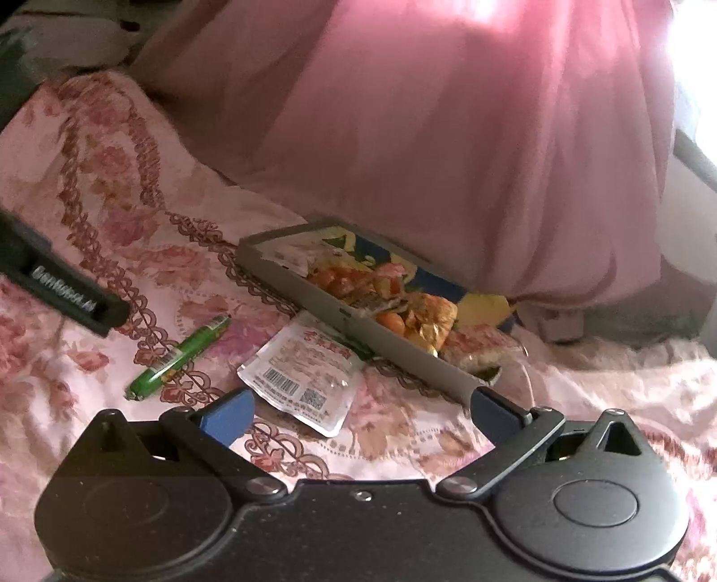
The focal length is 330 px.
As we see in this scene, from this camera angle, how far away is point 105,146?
0.396 m

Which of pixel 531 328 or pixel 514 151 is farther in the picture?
pixel 531 328

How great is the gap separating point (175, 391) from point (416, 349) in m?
0.233

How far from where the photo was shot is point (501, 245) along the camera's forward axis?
1.826ft

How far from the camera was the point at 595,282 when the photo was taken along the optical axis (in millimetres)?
490

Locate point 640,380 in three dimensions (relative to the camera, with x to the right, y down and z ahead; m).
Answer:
(0.422, 0.110, 0.370)

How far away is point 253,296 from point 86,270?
0.756ft

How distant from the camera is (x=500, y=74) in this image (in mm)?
510

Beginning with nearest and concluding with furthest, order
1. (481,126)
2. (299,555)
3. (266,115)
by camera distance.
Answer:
(299,555) < (481,126) < (266,115)

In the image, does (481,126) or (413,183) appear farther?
(413,183)

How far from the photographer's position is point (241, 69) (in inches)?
27.11

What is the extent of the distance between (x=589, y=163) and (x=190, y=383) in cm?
66.1

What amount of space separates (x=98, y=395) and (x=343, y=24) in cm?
80.0

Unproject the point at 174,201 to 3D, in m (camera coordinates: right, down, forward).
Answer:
(-0.343, -0.194, 0.518)

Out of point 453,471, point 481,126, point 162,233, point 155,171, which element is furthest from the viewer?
point 481,126

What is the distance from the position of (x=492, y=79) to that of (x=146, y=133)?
2.290 ft

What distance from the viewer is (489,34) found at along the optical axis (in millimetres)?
507

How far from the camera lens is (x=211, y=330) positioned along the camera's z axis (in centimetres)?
30.6

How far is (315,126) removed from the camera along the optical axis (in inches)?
26.97

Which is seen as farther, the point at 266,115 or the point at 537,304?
the point at 266,115

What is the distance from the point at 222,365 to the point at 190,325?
0.222ft

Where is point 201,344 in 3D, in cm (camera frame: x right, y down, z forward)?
(-15.2, 3.4, 28.9)

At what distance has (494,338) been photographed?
1.236 ft
